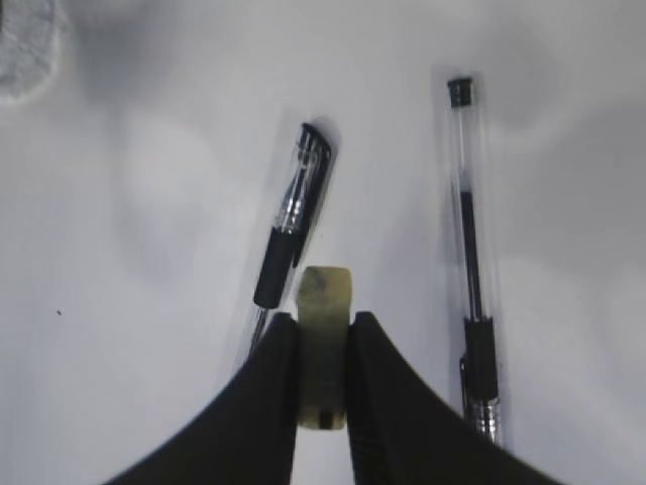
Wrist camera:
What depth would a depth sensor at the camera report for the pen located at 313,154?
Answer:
6.8 inches.
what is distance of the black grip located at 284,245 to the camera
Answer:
7.1 inches.
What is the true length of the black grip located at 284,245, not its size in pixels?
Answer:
1.1 inches.
